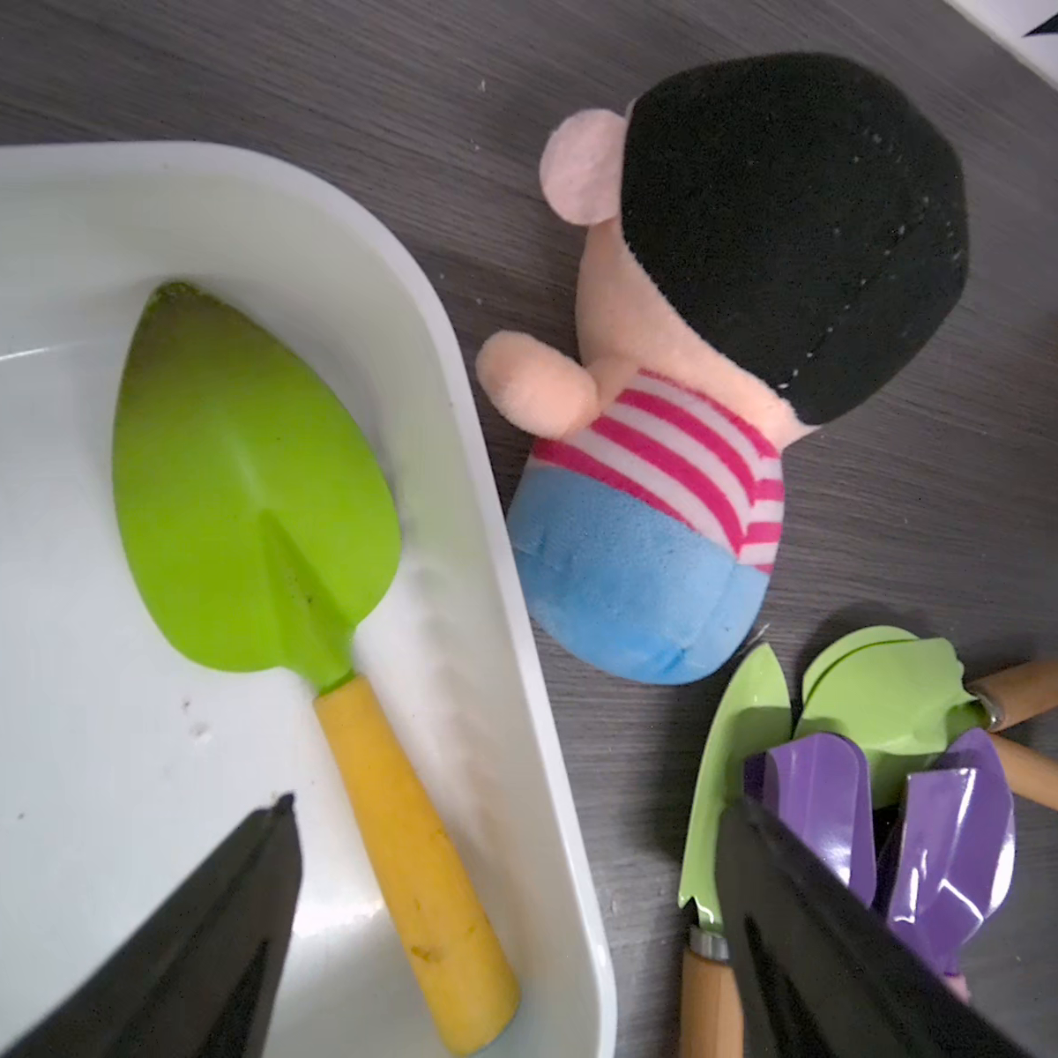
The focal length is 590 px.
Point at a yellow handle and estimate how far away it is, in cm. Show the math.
Pixel: (455, 953)
Endpoints: (377, 880), (454, 848)
Size in pixels = √((454 - 377)² + (880 - 848)²) = 83 px
Real size ≈ 2.2 cm
Distance = focal length · real size / size in pixels = 590 · 2.2 / 83 = 15.6 cm
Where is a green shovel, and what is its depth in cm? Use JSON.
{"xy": [255, 504], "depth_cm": 14.2}
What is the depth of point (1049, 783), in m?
0.286
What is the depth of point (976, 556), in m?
0.314
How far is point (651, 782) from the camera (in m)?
0.228
